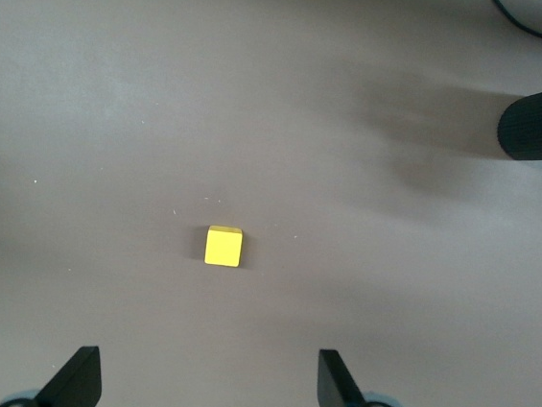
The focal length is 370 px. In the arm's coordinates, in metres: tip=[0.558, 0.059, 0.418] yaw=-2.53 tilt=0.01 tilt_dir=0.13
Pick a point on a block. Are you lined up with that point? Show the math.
Block: at (223, 245)
Going straight down, the gripper lands at: (229, 236)
Error right in the image ≈ -0.009 m
Error up in the image ≈ -0.012 m
Image right, in the arm's axes = (cos(yaw), sin(yaw)) = (cos(-2.53), sin(-2.53)) = (-0.819, -0.574)
Image up, in the arm's axes = (-sin(yaw), cos(yaw)) = (0.574, -0.819)
Move = error right × image right + error up × image up = -0.009 × (-0.819, -0.574) + (-0.012) × (0.574, -0.819) = (0.000, 0.015) m
Target = tip + move = (0.558, 0.059) + (0.000, 0.015) = (0.558, 0.074) m
Distance to move = √(0.000² + 0.015²) = 0.015 m
Lined up (within 0.02 m)? 0.015 < 0.02, so yes
